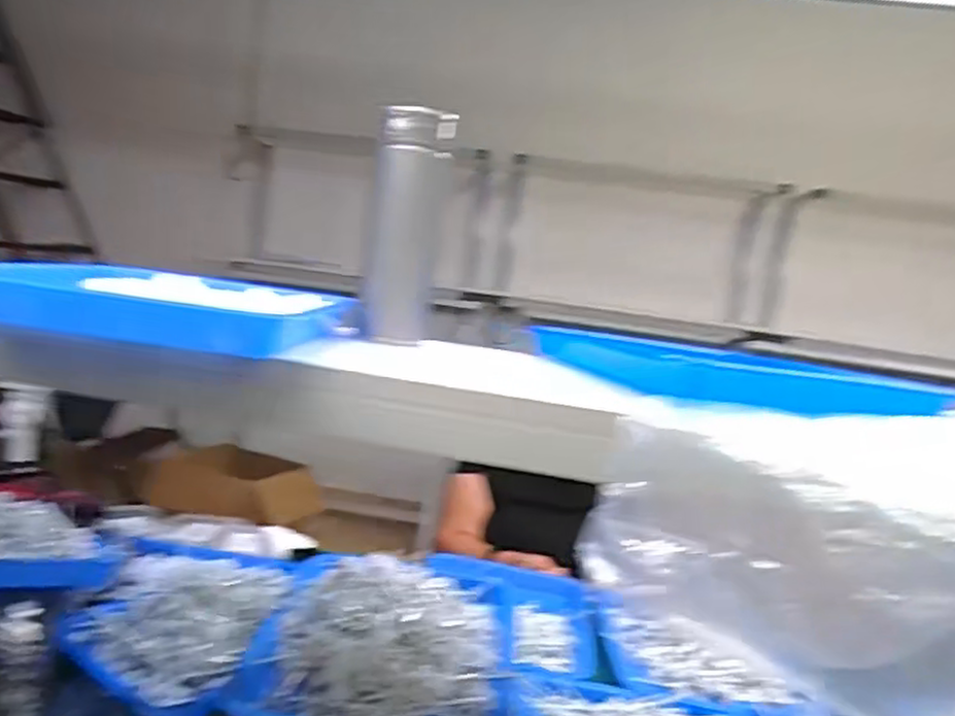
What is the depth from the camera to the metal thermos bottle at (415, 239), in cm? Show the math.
Opposite edges: (421, 106), (389, 343)
Real size across the view ≈ 22.0 cm
Apparent size = √((421 - 389)² + (343 - 106)²) = 239 px
Focal length ≈ 760 px
Depth = focal length × real size / apparent size = 760 × 22.0 / 239 = 70.0 cm
